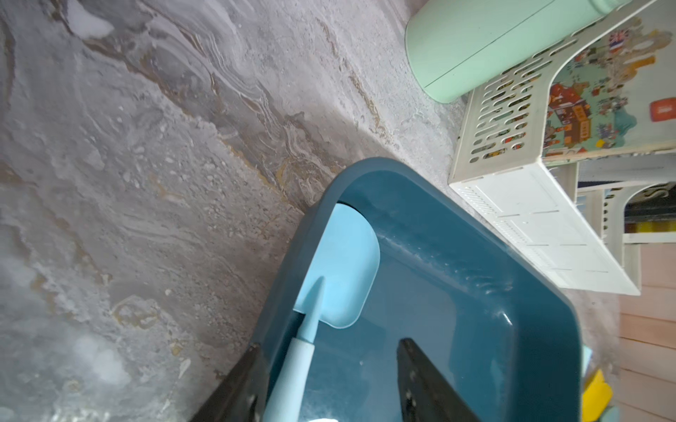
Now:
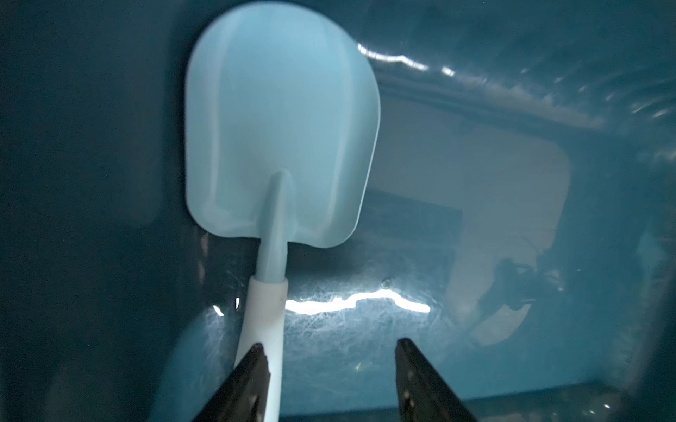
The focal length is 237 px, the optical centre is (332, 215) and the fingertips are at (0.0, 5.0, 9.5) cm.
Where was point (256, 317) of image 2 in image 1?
[296, 364]
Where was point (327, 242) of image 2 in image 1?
[338, 325]
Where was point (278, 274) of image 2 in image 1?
[312, 337]
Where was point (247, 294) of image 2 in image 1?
[288, 349]
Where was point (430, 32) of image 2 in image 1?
[399, 230]
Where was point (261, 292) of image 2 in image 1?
[299, 347]
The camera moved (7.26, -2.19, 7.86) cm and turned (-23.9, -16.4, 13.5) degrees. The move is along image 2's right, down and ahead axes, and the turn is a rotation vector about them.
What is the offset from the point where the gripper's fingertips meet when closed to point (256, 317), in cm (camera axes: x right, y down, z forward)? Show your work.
In image 1: (296, 364)
Lens distortion: small
With the camera's turn undone = (296, 364) rotated by (23.9, 16.4, -13.5) degrees = (385, 247)
Shift in x = 385 - 256 = 129 px
Pixels from centre = 385 - 332 = 53 px
Depth = (focal length · move right - pixels from centre · move ahead) / shift = (237 · 7.26 - 53 · 7.86) / 129 = (1720.62 - 416.58) / 129 = 1304.04 / 129 = 10.1 cm
Right of the camera ≈ -3.2 cm
Down from the camera ≈ 4.0 cm
Offset = (right, down, depth) - fingertips = (-3.2, 4.0, 10.1) - (0.0, 5.0, 9.5) = (-3.2, -1.0, 0.6) cm
Is that point where the fingertips would close? maybe
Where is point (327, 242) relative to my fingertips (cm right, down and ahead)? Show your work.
In image 1: (338, 325)
Lens distortion: small
With the camera's turn undone = (338, 325) rotated by (23.9, 16.4, -13.5) degrees = (419, 210)
Shift in x = 419 - 327 = 92 px
Pixels from centre = 419 - 332 = 87 px
Depth = (focal length · move right - pixels from centre · move ahead) / shift = (237 · 7.26 - 87 · 7.86) / 92 = (1720.62 - 683.82) / 92 = 1036.8 / 92 = 11.3 cm
Right of the camera = (x - centre x) · depth / focal length = (327 - 332) · 11.3 / 237 = -0.2 cm
Down from the camera = (y - centre y) · depth / focal length = (242 - 215) · 11.3 / 237 = 1.3 cm
Offset = (right, down, depth) - fingertips = (-0.2, 1.3, 11.3) - (0.0, 5.0, 9.5) = (-0.2, -3.7, 1.8) cm
Is that point where the fingertips would close? no
